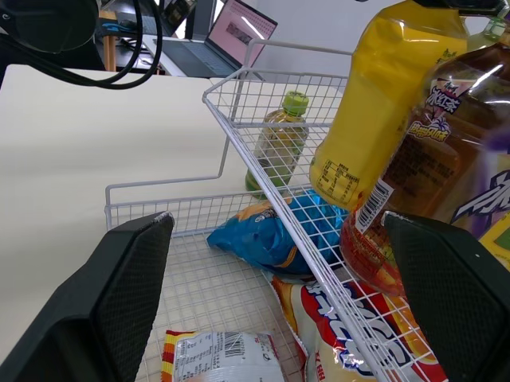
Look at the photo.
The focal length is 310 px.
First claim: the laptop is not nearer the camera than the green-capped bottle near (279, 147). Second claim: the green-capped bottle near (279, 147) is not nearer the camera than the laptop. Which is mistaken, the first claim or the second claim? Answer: the second claim
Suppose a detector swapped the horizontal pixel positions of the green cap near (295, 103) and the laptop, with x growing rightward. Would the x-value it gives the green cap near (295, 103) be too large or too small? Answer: too small
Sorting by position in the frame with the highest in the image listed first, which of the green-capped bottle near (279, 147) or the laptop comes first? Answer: the laptop
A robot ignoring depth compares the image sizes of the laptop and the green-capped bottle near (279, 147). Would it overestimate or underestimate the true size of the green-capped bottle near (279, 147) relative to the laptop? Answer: overestimate
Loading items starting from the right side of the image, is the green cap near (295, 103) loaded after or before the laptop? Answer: before
